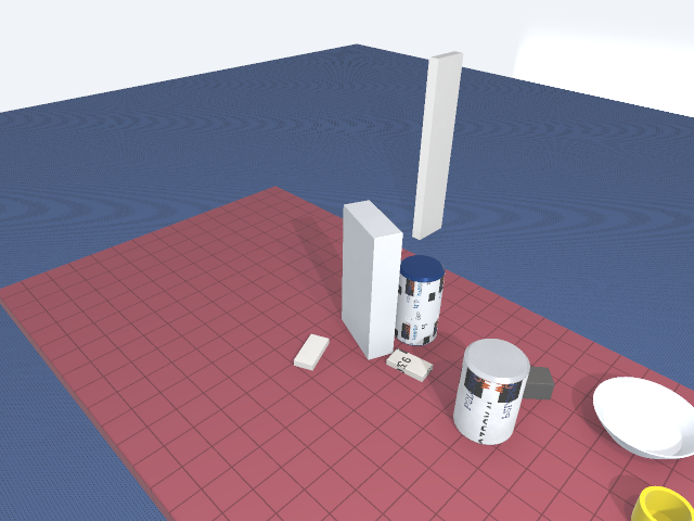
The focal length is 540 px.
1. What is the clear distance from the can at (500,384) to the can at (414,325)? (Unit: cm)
About 11 centimetres.
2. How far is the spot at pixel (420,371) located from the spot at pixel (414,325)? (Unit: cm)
About 7 centimetres.
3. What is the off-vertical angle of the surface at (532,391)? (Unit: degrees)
About 0°.
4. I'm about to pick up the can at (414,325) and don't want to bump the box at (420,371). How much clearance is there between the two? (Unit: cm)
About 2 centimetres.
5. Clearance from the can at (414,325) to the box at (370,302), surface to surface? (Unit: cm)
About 2 centimetres.
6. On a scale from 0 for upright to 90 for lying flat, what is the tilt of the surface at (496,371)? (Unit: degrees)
About 89°.
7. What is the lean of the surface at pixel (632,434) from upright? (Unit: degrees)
About 90°.
